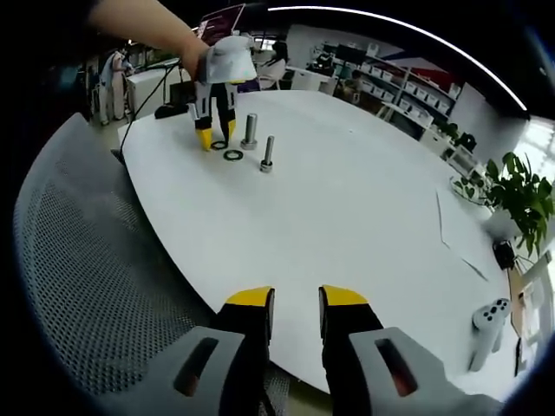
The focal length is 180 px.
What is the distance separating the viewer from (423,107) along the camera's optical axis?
3.204 metres

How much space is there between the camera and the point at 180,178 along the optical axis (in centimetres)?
24.7

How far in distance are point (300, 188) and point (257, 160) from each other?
97 millimetres

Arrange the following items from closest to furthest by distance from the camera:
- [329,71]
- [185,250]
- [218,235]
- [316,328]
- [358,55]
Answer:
[316,328], [185,250], [218,235], [358,55], [329,71]

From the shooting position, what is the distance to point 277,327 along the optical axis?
0.467 ft

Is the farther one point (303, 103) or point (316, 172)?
point (303, 103)

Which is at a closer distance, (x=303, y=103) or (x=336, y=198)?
(x=336, y=198)

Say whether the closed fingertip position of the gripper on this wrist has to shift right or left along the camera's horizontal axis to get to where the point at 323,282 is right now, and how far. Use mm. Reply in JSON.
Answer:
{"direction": "right", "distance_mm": 26}

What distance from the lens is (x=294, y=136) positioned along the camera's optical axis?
0.419 metres

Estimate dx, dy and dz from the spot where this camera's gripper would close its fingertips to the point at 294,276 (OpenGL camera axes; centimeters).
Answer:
(-0.6, -1.9, -5.6)

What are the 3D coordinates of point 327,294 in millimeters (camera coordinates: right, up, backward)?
(21, -49, -92)

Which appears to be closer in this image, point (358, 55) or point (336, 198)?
point (336, 198)

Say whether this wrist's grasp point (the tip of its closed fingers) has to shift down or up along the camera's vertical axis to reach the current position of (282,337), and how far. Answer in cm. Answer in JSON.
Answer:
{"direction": "down", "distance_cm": 6.5}

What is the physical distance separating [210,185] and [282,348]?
23.0cm

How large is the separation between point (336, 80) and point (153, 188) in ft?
13.596

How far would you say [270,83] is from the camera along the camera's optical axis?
203.1cm

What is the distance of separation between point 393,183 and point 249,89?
215.6cm

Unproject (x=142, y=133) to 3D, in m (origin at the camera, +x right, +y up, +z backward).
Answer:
(-0.375, 0.185, -0.326)

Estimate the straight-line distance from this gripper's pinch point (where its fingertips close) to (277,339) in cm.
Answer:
7.0

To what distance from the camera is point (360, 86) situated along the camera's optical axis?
3929mm

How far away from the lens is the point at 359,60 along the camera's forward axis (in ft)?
8.559

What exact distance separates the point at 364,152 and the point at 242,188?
0.357 metres

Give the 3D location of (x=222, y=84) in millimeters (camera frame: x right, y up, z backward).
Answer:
(-118, 213, -252)

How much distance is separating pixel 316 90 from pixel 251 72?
3590 mm

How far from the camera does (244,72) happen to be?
202mm

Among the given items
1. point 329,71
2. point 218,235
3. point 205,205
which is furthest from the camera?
point 329,71

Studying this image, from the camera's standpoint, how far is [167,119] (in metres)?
0.395
